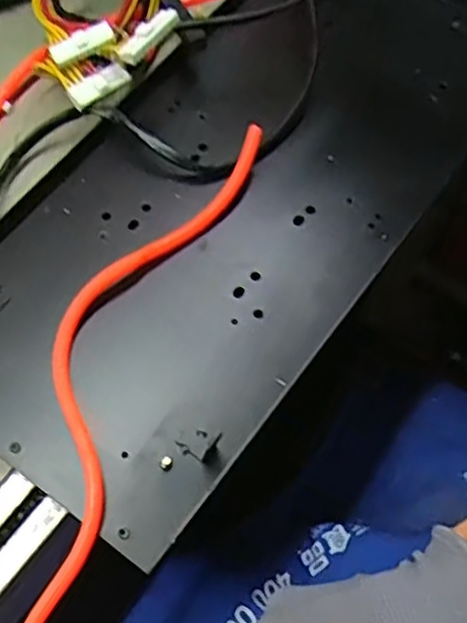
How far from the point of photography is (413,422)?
561mm

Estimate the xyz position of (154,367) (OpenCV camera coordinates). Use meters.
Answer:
(-0.045, 0.033, 0.374)

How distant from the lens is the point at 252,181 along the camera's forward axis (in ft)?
1.47

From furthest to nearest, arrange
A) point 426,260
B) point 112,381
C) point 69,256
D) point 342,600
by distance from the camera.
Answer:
point 426,260 → point 69,256 → point 112,381 → point 342,600

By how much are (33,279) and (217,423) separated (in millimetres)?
142

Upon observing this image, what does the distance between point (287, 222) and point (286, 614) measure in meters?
0.24

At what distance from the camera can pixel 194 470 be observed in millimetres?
344

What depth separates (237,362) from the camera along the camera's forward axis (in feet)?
1.24

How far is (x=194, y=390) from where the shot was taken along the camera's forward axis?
0.37 metres

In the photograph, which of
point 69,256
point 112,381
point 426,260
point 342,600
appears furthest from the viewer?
point 426,260

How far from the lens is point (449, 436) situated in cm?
52.9

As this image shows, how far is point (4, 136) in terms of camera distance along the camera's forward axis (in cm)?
46.5

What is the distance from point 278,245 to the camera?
16.65 inches

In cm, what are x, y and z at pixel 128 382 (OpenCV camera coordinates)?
(-5.9, 4.0, 36.6)

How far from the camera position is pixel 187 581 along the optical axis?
454 mm

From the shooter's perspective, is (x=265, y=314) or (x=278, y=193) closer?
(x=265, y=314)

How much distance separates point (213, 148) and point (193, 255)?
8.6 centimetres

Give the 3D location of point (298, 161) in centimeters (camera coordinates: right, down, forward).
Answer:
(4.0, -9.5, 45.5)

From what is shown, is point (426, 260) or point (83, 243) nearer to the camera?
point (83, 243)

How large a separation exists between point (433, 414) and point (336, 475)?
0.10 meters

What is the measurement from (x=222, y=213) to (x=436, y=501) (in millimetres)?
262

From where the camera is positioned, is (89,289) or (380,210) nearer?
(89,289)

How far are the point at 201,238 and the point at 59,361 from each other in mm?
116
